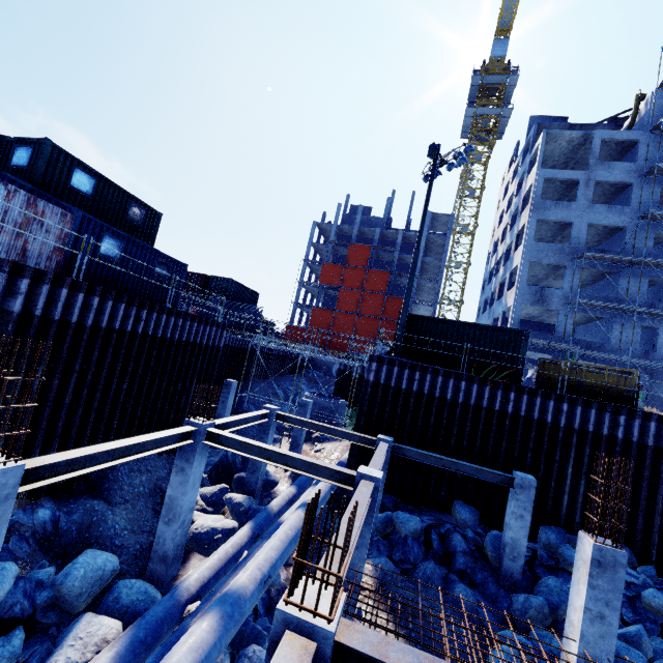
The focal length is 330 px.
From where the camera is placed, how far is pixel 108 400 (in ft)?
38.0

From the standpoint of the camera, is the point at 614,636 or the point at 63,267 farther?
the point at 63,267

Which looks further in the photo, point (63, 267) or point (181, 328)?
point (181, 328)

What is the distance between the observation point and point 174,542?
8945mm

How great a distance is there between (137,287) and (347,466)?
1262 centimetres

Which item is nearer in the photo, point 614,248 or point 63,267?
point 63,267

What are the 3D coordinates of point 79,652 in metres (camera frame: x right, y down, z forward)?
(-4.44, 5.65, 5.84)

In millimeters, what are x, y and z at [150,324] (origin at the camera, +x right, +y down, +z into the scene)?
(-6966, -259, 12773)

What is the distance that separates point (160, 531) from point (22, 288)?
7362 millimetres

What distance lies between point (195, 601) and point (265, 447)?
3709 millimetres

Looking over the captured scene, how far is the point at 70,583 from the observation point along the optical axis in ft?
23.0

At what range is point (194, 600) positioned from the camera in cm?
775

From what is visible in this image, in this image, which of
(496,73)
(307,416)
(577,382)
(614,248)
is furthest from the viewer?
(496,73)

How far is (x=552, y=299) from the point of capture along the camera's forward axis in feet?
94.0

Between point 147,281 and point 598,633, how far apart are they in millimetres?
18348

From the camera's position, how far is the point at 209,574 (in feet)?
27.9

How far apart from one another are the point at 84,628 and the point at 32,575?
211 centimetres

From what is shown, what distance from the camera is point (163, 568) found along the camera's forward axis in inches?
350

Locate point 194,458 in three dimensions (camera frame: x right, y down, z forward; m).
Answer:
(-3.78, 3.49, 9.12)

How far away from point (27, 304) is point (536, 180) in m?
36.9

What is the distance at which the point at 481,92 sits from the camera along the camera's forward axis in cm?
4578

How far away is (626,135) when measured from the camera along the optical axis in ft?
95.4

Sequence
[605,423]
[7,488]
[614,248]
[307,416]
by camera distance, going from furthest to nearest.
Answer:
[614,248] → [307,416] → [605,423] → [7,488]
